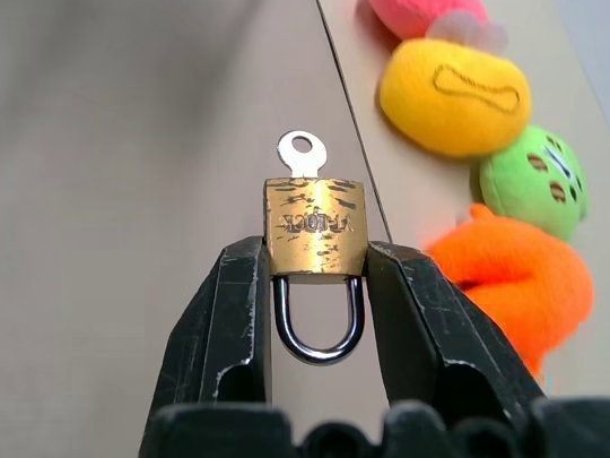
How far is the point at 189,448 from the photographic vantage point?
0.053 m

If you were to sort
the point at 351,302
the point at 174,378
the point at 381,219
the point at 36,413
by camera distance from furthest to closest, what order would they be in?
the point at 381,219, the point at 36,413, the point at 351,302, the point at 174,378

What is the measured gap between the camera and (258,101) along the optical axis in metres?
0.242

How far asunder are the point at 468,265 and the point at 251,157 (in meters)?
0.133

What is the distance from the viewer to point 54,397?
14.2 centimetres

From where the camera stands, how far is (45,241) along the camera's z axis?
15.7 cm

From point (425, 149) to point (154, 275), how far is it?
20.6cm

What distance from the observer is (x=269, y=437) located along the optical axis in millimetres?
54

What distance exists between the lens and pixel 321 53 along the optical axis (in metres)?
0.287

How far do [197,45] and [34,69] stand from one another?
3.25 inches

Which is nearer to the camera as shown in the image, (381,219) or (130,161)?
(130,161)

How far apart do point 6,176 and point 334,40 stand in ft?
0.717

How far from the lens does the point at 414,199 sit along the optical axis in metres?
0.284

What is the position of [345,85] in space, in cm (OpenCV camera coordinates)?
(2.6, -9.2, 28.8)

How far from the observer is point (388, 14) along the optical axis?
30.1 cm

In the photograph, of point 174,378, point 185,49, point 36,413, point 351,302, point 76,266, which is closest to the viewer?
point 174,378

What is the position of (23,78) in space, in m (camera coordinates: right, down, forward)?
(-0.112, -0.060, 0.171)

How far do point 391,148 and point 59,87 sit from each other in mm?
192

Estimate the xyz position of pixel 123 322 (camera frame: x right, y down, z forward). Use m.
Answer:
(-0.067, 0.035, 0.162)

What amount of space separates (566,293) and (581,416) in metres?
0.225

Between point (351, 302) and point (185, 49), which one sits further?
point (185, 49)

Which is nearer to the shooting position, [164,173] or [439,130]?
[164,173]

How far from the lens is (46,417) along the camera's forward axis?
139 millimetres
